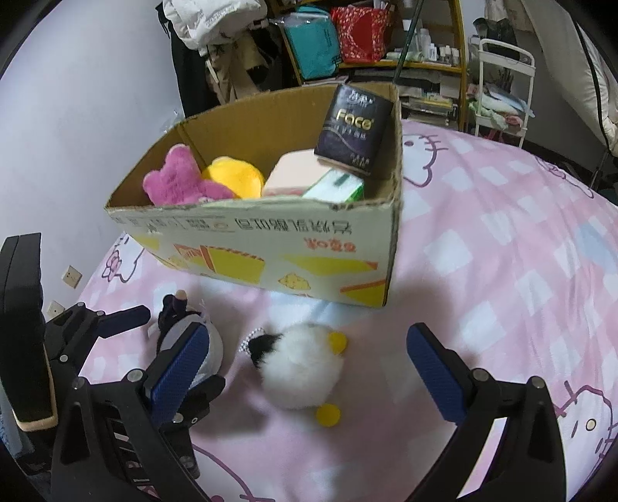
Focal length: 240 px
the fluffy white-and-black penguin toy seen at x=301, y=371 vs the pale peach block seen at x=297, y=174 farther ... The pale peach block.
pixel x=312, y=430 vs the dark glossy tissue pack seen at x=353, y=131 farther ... The dark glossy tissue pack seen at x=353, y=131.
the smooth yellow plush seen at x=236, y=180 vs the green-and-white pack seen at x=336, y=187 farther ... The smooth yellow plush.
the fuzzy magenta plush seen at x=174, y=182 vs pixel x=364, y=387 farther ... The fuzzy magenta plush seen at x=174, y=182.
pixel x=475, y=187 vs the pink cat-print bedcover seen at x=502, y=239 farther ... Pixel x=475, y=187.
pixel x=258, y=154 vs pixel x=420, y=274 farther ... Pixel x=258, y=154.
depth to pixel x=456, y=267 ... 17 centimeters.
